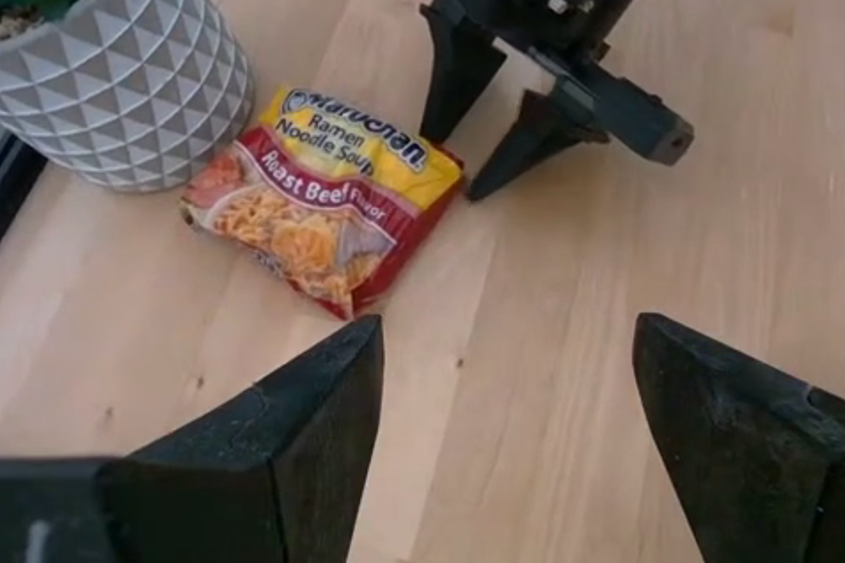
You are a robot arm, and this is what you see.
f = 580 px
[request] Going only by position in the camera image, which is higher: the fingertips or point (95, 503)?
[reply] the fingertips
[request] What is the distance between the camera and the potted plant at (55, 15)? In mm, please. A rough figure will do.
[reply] 240 mm
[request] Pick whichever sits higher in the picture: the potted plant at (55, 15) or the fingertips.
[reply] the potted plant at (55, 15)
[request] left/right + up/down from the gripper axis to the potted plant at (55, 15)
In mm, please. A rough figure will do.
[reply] left 182 mm; up 66 mm
